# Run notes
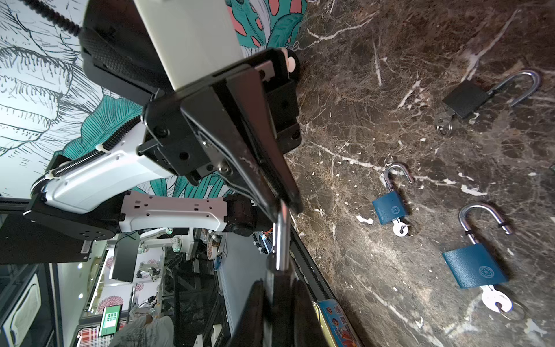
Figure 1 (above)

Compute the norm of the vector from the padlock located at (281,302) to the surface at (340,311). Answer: 31.2cm
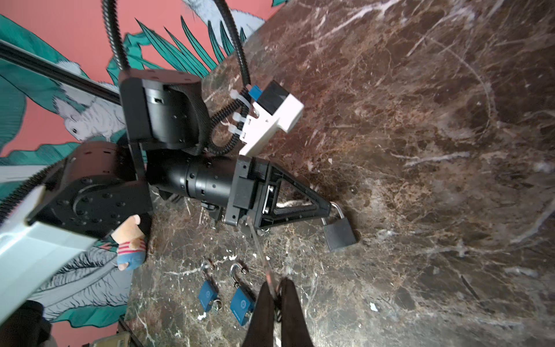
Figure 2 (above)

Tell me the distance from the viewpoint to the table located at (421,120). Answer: 19.7cm
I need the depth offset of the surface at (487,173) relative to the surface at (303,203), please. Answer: -11.2cm
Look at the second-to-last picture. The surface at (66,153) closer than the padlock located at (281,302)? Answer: nope
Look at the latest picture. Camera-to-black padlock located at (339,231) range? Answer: 21.9cm
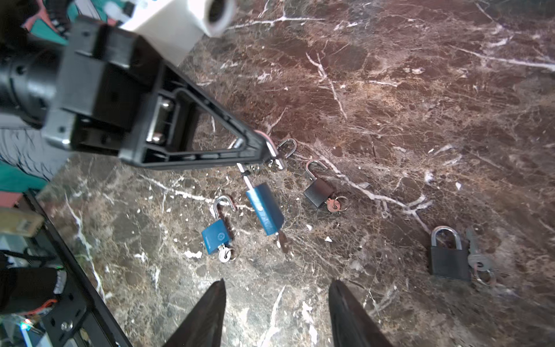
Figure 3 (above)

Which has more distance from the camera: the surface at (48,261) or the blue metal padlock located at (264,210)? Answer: the surface at (48,261)
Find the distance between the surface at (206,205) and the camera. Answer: 32.2cm
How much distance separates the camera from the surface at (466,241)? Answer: 21.0cm
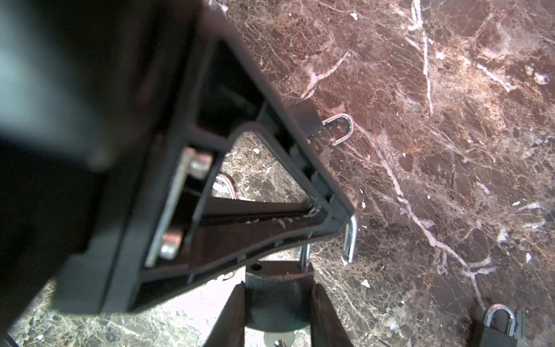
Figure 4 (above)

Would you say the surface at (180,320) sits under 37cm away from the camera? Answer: yep
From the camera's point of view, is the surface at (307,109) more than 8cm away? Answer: yep
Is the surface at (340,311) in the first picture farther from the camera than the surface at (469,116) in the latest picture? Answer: yep
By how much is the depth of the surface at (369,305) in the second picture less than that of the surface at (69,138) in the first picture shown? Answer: 34.5cm
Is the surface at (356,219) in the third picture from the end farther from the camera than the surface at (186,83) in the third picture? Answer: yep
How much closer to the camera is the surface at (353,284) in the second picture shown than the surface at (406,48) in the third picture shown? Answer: 11.0cm
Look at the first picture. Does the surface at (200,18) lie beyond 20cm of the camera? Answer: nope
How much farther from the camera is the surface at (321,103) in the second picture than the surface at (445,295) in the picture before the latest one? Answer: 8.3cm
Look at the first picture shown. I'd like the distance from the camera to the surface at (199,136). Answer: 11.6cm
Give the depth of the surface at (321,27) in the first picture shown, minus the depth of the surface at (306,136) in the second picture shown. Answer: 18.7cm
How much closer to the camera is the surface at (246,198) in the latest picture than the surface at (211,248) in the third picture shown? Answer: 8.4cm
